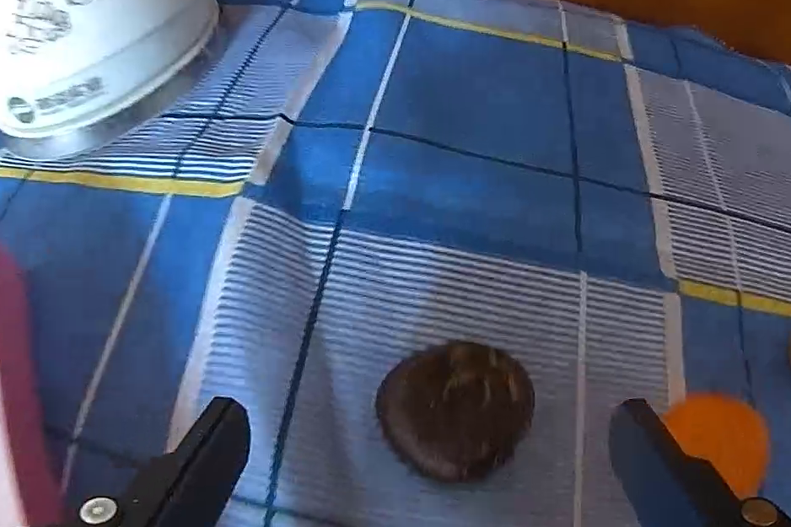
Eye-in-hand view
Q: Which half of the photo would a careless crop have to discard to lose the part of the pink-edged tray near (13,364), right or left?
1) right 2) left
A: 2
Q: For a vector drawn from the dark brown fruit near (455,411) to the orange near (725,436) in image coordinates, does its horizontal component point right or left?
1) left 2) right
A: 2
